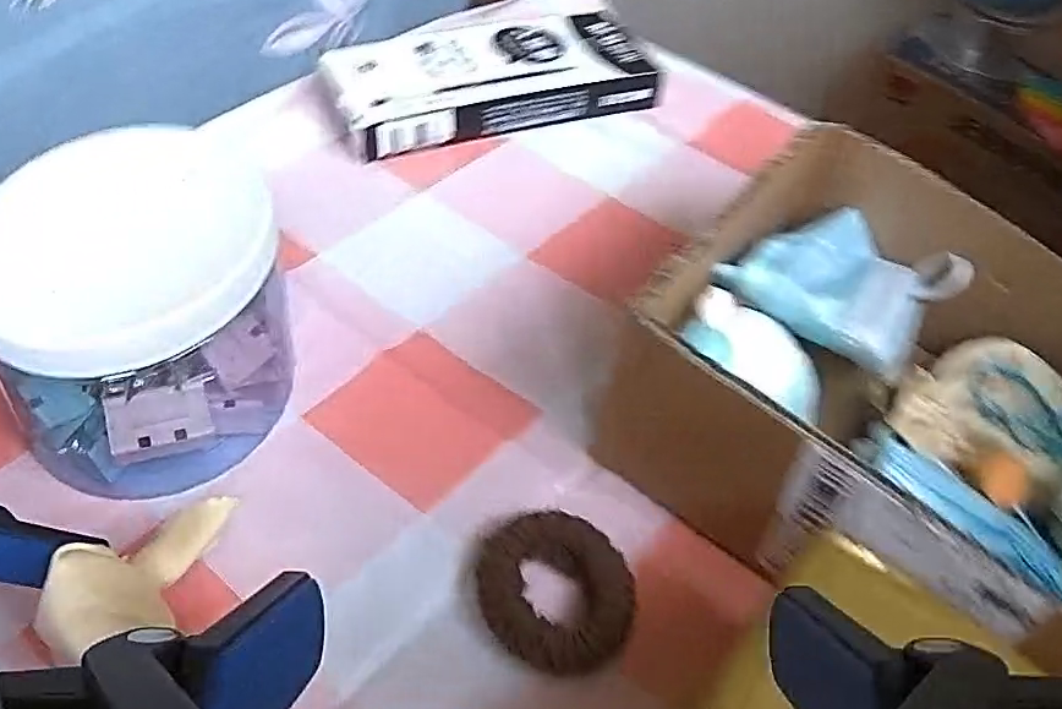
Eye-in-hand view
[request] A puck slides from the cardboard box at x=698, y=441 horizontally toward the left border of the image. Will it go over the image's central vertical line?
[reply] yes
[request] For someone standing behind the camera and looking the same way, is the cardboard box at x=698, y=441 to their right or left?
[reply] right
